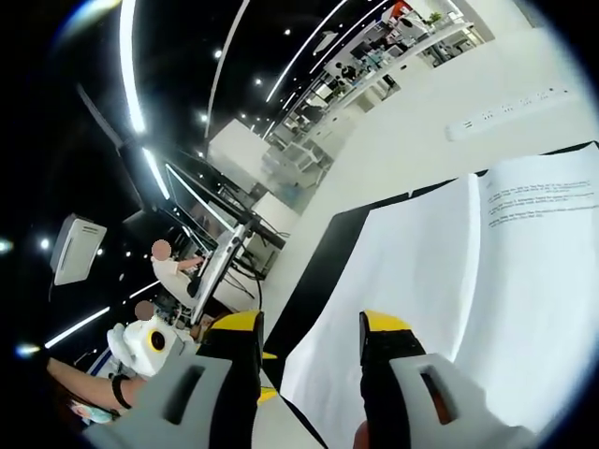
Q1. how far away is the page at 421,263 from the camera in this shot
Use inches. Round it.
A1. about 7in

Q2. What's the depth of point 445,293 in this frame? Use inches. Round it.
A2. about 5in

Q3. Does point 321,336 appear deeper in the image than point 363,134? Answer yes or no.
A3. no

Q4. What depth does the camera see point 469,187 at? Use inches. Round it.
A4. about 7in

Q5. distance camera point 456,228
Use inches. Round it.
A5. about 6in

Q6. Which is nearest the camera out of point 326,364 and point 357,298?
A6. point 326,364

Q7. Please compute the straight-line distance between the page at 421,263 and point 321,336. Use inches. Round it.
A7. about 6in

